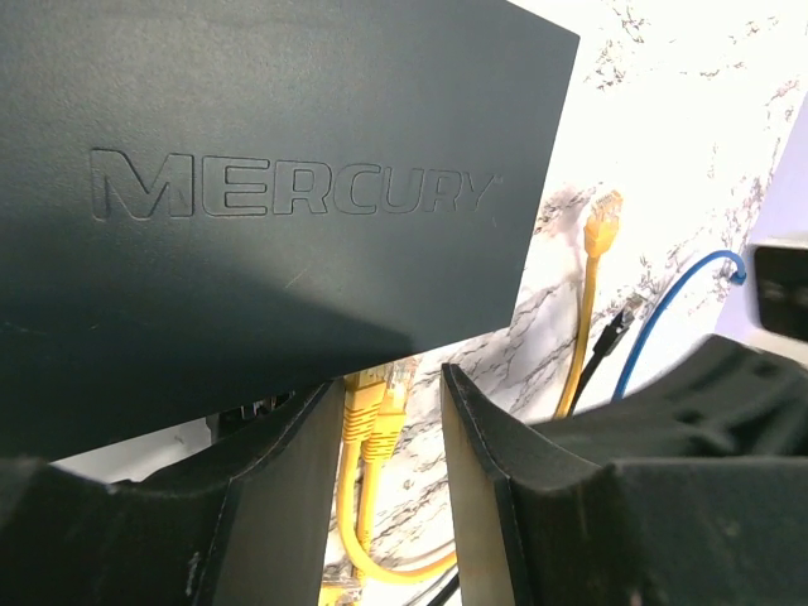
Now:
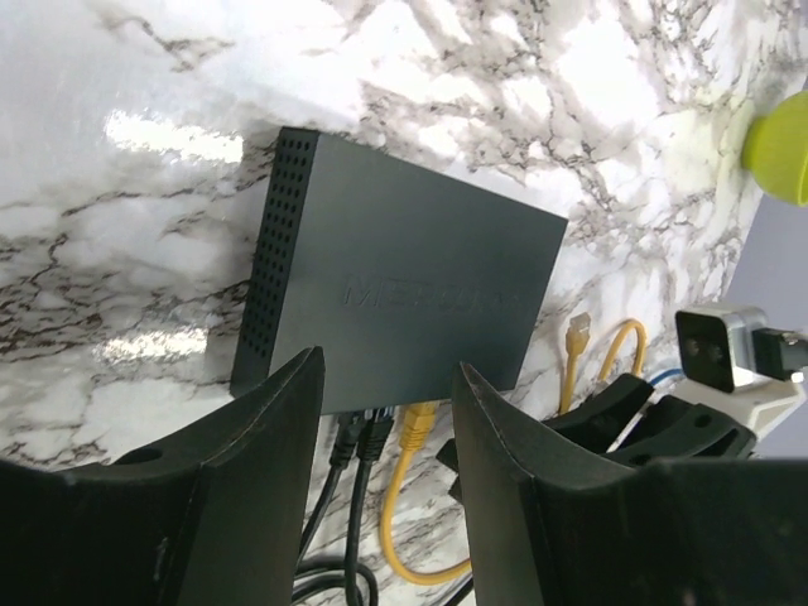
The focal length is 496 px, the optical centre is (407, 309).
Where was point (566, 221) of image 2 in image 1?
[575, 39]
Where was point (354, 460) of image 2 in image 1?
hidden
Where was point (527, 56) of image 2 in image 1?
out of view
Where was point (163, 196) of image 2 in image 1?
out of view
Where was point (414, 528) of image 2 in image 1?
[390, 517]
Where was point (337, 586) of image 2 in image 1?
out of view
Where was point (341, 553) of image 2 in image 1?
hidden
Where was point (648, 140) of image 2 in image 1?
out of view
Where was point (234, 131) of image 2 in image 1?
out of view
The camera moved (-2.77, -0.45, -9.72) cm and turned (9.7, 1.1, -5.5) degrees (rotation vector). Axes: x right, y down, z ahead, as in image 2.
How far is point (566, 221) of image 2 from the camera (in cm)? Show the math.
Same point in image 1: (575, 39)
Lens distortion: small
Without the rotation = (575, 39) rotated by (-9.7, -1.1, 5.5) degrees = (573, 156)
Shift in y = 156 − 221 = -65 px
Pixels from centre = 156 − 309 = -153 px
Depth = (focal length × move down − pixels from centre × move ahead) / shift = (496 × (-0.45) − (-153) × (-9.72)) / (-65) = (-223.2 − 1487.16) / (-65) = -1710.36 / (-65) = 26.3 cm
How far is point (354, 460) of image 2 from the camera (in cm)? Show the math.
Same point in image 1: hidden, so can't triangulate
Depth by eye ≈ 24.5 cm
